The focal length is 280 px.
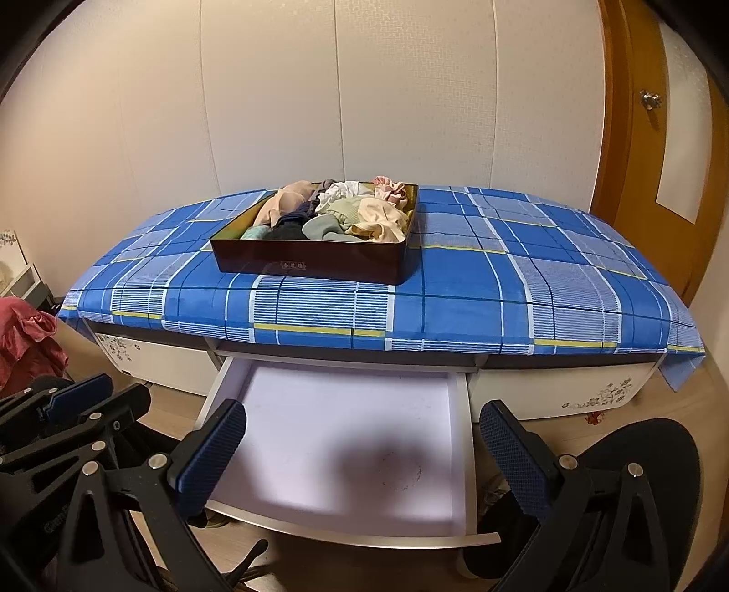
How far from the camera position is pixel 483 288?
30.2 cm

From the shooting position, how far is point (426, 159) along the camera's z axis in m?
0.58

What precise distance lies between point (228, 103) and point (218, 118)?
0.171 feet

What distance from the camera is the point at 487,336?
28.0 centimetres

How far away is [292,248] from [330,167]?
16.84 inches

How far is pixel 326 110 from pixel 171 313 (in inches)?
21.34

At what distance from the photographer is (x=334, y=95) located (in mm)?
489

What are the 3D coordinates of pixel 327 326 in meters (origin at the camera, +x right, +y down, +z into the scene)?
(-0.036, 0.009, 0.298)

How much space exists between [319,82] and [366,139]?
0.612 feet

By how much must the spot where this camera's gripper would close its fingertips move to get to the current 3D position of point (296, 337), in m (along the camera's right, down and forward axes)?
(-0.074, -0.014, 0.179)

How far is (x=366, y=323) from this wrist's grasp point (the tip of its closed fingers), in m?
0.17

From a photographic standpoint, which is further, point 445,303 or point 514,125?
point 514,125

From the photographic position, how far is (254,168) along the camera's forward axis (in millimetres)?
630

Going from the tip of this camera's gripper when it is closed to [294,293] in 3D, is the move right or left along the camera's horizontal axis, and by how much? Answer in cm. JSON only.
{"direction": "left", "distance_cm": 7.7}

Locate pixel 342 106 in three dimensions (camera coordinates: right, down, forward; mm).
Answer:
(-44, -484, 508)

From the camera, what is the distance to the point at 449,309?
289 millimetres

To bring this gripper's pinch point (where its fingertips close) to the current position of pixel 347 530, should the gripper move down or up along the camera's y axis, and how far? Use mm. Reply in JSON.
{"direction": "down", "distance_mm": 266}

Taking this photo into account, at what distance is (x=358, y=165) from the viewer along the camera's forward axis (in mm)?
606

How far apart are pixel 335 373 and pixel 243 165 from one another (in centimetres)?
58.8

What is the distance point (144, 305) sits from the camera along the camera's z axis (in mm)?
345

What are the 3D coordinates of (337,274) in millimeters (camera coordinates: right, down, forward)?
(-27, -49, 313)

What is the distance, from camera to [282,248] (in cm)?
30.6

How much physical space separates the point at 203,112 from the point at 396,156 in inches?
21.23

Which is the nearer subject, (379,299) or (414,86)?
(379,299)

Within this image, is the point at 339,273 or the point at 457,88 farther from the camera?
the point at 457,88
